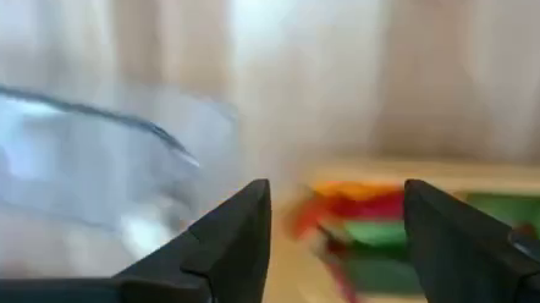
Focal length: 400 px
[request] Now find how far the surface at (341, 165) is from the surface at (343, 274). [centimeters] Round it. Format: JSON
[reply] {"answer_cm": 7}
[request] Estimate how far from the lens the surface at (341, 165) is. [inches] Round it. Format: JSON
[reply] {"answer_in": 8}
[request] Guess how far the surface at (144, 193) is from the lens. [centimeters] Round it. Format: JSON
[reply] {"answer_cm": 29}
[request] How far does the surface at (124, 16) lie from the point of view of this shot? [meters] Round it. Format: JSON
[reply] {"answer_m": 0.25}
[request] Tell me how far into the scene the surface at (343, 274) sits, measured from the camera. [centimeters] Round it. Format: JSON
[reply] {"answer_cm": 24}
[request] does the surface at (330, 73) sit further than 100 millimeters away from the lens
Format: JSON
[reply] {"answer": true}
